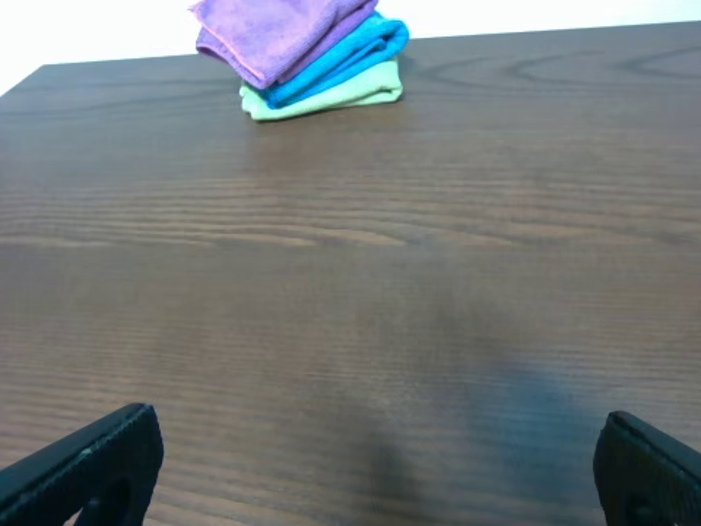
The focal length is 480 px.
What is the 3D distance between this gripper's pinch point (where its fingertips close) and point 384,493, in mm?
137

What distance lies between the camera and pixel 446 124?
415mm

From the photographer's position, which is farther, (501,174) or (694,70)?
(694,70)

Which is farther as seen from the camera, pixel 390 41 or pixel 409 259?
pixel 390 41

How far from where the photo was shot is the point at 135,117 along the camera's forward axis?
0.509 metres

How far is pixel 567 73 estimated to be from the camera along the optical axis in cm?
44.8

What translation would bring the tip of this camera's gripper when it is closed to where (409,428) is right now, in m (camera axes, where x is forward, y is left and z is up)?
(0.135, -0.025, -0.047)

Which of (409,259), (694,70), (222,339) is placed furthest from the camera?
(694,70)

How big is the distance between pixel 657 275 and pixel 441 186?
0.512 ft

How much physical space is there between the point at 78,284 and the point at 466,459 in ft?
0.930

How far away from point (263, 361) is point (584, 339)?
17.7 centimetres

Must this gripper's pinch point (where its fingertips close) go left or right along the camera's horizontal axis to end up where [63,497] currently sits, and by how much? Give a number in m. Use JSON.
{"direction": "left", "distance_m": 0.046}

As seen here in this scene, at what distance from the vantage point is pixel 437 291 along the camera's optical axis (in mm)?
287

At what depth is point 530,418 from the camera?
22.4cm

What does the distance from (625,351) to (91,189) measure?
16.78 inches

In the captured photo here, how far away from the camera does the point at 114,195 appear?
1.345 feet

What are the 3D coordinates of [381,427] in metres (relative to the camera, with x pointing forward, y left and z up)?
(0.233, -0.016, -0.081)

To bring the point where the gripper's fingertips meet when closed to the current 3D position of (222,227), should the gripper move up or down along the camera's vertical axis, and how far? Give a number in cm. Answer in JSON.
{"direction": "up", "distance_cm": 6.1}

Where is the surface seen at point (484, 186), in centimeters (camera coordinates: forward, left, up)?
(34.9, -10.0, 5.7)

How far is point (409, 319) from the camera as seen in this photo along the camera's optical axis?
0.276 m

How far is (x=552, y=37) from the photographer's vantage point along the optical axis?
509 millimetres

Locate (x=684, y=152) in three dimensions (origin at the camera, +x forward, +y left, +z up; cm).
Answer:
(34.4, -25.3, 8.4)

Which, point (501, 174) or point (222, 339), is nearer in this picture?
point (222, 339)

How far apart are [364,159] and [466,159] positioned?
84 mm

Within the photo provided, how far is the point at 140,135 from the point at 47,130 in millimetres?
120

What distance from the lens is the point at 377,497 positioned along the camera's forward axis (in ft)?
0.692

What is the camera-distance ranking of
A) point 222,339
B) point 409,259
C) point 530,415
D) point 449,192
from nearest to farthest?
point 530,415
point 222,339
point 409,259
point 449,192
